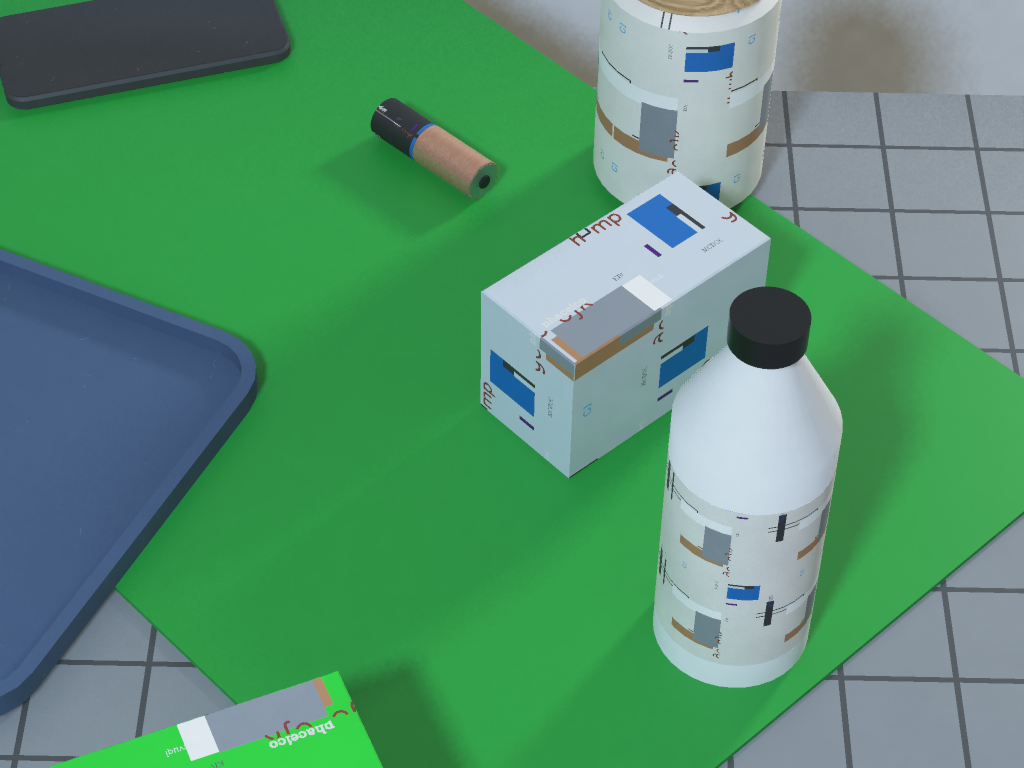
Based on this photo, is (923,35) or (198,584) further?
(923,35)

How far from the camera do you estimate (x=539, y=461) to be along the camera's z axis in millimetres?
1072

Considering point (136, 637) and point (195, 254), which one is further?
point (195, 254)

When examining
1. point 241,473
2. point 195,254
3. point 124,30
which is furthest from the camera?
point 124,30

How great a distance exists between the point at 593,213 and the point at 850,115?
0.16 metres

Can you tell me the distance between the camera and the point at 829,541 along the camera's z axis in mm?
1042

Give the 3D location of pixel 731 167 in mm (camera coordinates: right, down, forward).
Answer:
(106, -104, 1159)

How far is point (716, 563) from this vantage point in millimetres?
934

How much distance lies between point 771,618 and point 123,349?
341mm

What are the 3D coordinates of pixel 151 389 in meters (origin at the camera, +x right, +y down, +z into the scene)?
(-0.164, 0.003, 1.095)

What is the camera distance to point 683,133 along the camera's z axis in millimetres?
1134

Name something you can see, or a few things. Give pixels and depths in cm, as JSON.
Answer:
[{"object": "battery", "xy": [434, 148], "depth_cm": 118.8}, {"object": "bottle", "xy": [747, 499], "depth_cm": 90.2}]

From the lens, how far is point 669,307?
1.04m

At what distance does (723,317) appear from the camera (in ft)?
3.54

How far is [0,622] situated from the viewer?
1002 millimetres

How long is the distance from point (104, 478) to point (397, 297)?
172mm

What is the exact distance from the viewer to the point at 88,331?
1120mm

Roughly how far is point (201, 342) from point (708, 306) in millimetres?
236
